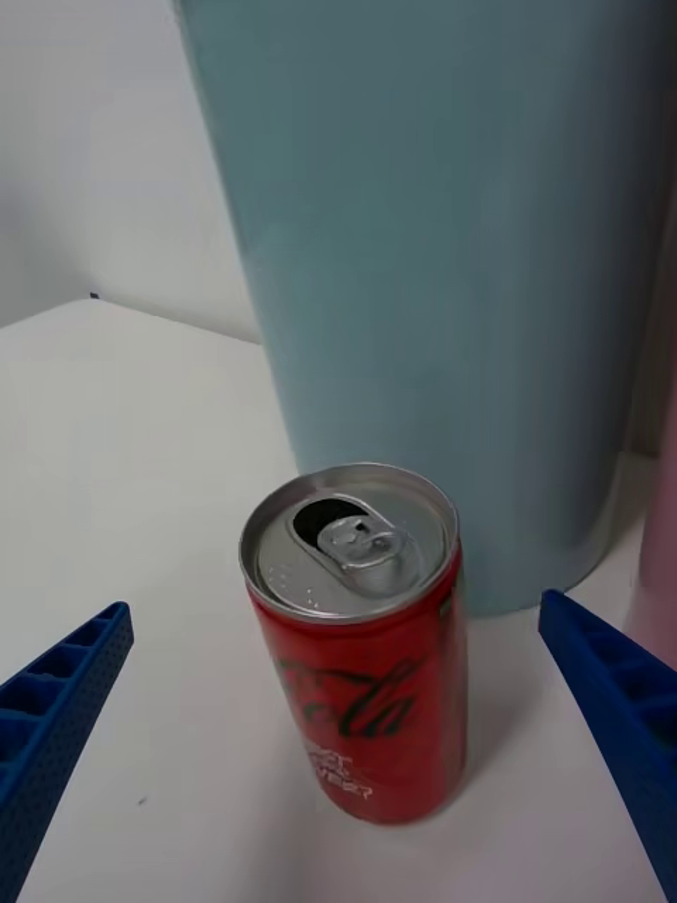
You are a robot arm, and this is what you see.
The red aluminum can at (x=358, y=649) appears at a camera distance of 114 millimetres.
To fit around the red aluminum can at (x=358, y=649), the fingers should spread 46 millimetres.
